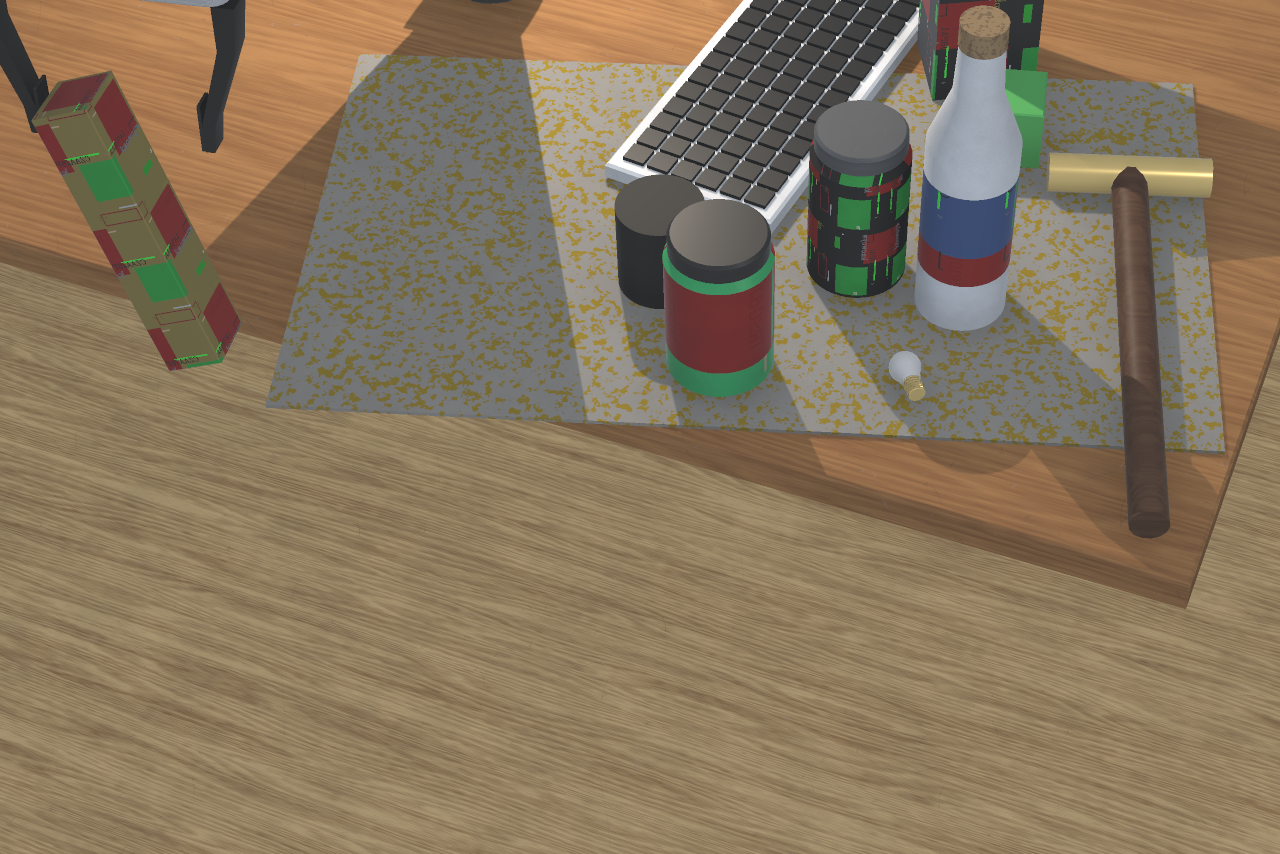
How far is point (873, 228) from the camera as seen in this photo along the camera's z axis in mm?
1577

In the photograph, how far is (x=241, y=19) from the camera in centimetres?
137.0

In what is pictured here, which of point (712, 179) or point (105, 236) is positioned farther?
point (712, 179)

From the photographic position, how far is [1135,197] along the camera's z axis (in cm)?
165.1

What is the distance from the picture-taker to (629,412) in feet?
5.14

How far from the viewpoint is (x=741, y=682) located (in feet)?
7.33

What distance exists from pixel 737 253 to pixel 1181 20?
512 mm

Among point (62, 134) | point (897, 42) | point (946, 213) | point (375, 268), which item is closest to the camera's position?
point (62, 134)

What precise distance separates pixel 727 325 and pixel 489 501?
905mm

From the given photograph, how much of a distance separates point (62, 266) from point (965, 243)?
24.47 inches

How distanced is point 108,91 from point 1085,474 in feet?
2.08

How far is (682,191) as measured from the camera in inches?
63.31

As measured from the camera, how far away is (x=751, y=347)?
5.054 ft

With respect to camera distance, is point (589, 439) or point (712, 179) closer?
point (712, 179)

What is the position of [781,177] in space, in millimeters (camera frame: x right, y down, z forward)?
(97, -172, 1688)

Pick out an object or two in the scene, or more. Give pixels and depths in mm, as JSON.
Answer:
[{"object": "hammer", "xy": [1136, 305], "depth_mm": 1582}, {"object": "jar", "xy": [719, 298], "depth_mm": 1501}]

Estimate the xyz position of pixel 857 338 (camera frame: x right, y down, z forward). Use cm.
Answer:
(14.2, -5.8, 160.5)

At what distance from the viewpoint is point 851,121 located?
156.2 cm
